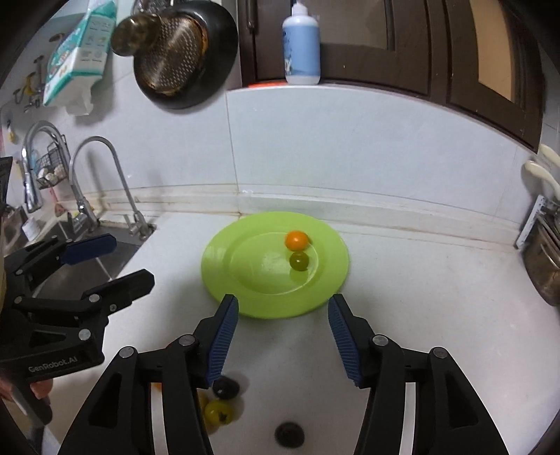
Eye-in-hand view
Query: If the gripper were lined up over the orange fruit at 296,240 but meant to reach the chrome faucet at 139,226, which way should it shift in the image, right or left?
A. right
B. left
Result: B
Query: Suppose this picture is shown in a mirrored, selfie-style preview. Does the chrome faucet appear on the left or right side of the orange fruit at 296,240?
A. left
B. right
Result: B
